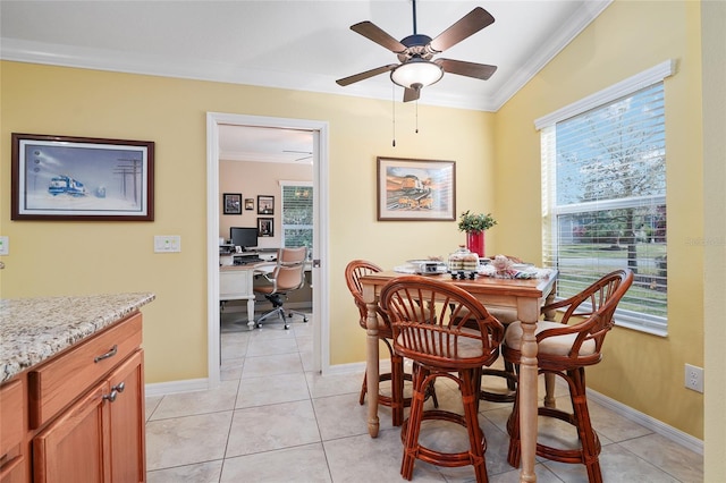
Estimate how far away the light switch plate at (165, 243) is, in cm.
251.1
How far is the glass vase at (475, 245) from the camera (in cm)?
211.9
